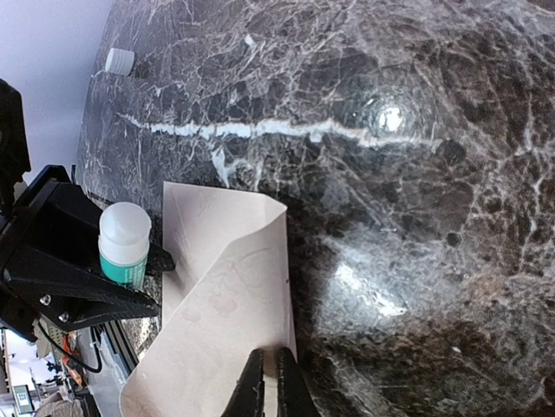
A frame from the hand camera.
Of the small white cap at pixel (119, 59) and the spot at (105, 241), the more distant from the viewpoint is the small white cap at pixel (119, 59).
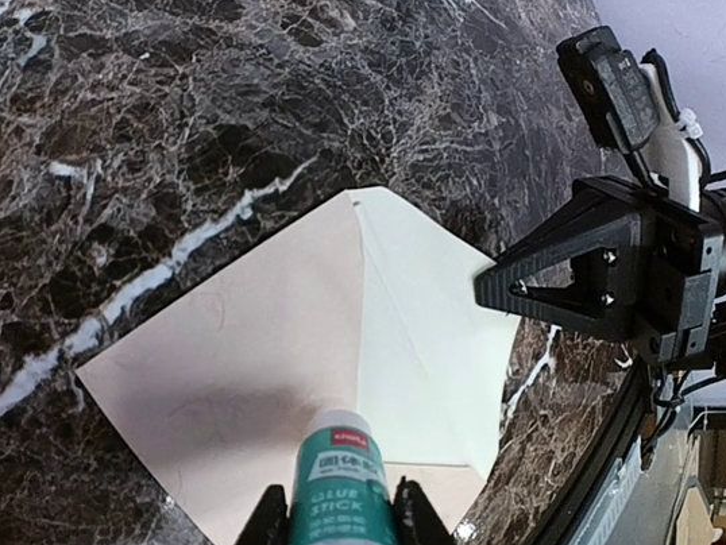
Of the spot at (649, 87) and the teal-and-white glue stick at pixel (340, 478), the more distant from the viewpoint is the spot at (649, 87).
